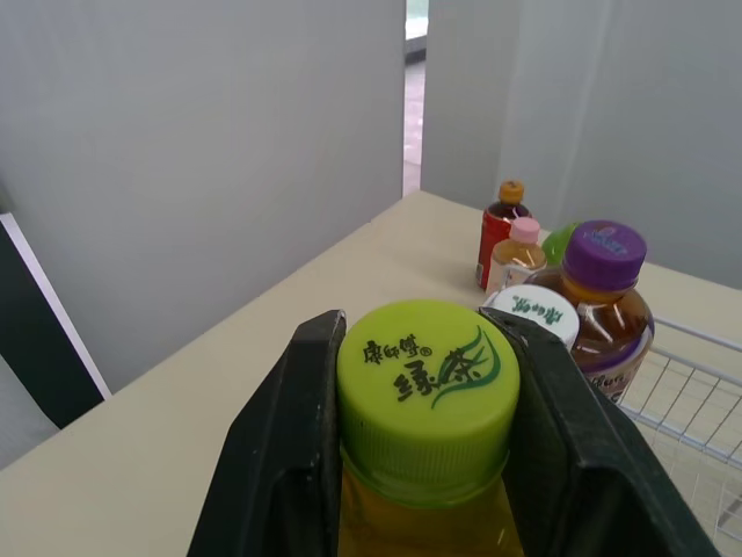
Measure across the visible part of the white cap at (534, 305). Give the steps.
Real span ~ 2.8 cm
Endpoints: (503, 289), (578, 329)
Apparent span = sqrt((578 - 503)**2 + (329 - 289)**2) = 85 px
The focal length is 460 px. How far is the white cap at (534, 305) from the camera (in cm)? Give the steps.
Depth = focal length * real span / apparent span = 460 * 2.8 / 85 = 15.2 cm
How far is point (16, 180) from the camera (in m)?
0.48
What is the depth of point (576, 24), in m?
0.83
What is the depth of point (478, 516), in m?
0.08
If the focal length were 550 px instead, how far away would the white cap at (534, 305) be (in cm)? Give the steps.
Depth = focal length * real span / apparent span = 550 * 2.8 / 85 = 18.1 cm
